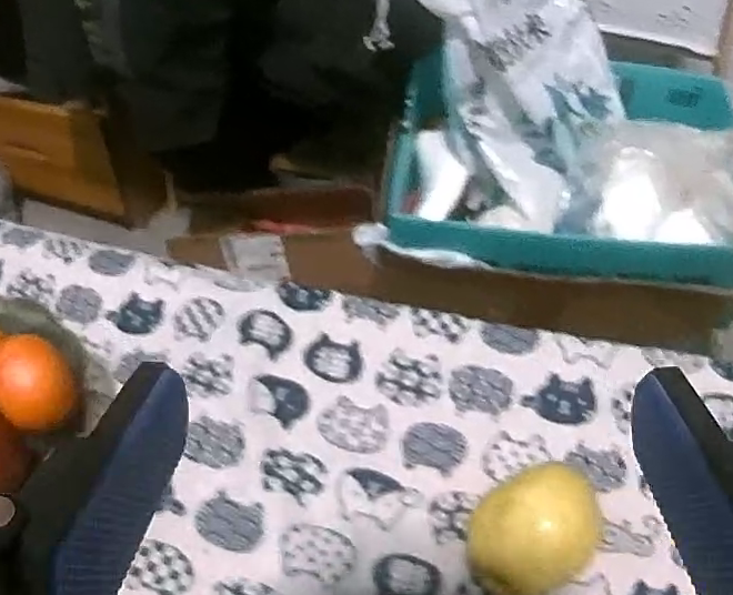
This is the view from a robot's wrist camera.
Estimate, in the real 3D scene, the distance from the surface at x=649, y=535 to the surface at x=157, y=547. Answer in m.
0.283

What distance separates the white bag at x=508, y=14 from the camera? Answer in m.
0.576

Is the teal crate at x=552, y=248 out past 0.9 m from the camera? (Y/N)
N.

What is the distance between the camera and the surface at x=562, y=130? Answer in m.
0.578

